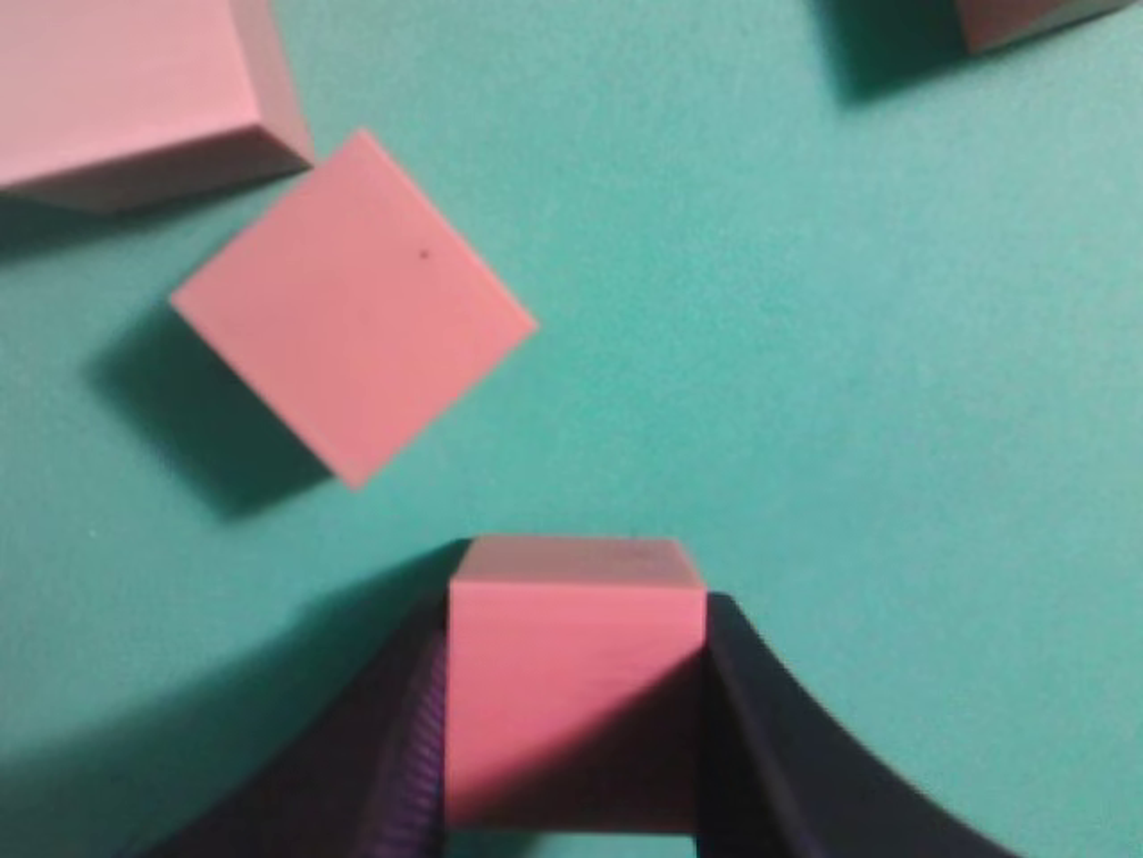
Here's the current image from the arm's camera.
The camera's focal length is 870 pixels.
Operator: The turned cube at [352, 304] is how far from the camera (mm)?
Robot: 101
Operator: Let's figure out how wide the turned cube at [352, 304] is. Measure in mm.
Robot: 30
